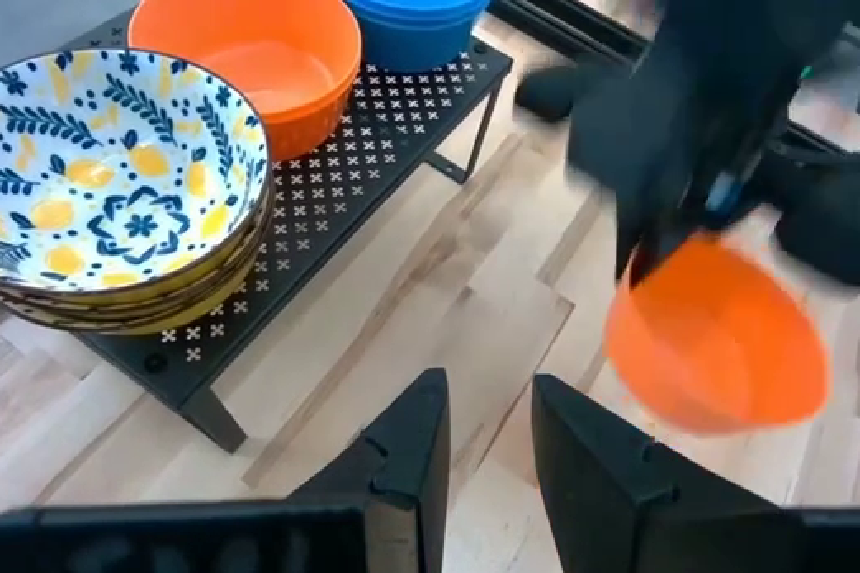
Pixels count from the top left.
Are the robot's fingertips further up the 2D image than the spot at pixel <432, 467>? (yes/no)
Yes
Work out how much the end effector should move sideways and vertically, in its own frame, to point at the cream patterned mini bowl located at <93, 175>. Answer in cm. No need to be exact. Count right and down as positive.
[-17, -3]
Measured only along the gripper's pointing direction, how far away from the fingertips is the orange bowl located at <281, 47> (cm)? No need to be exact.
27
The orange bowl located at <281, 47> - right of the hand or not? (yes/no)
No
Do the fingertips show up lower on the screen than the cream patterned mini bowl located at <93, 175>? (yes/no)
Yes
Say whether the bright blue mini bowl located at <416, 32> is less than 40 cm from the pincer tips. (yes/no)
Yes
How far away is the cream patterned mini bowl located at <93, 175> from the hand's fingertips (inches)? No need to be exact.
9
